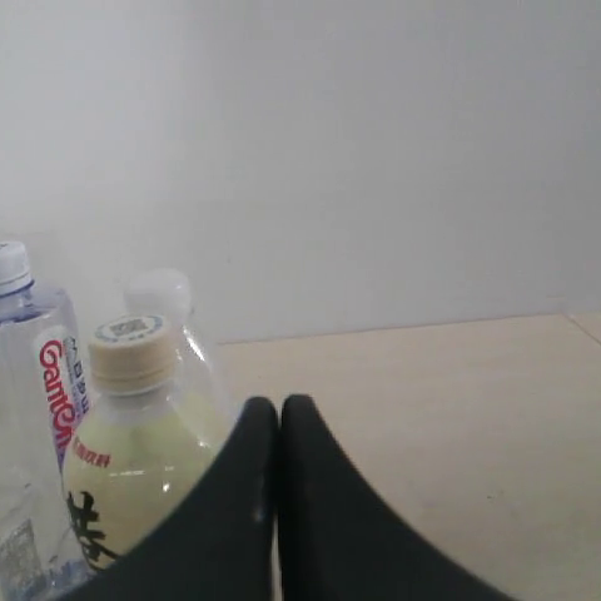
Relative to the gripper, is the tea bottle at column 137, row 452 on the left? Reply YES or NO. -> YES.
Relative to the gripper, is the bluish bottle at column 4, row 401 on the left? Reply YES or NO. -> YES.
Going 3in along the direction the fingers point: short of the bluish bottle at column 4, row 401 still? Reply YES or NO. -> YES.
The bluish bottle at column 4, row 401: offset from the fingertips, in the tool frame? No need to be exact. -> 12cm to the left, 8cm down, 14cm forward.
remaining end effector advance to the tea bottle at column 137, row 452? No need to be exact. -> 8cm.
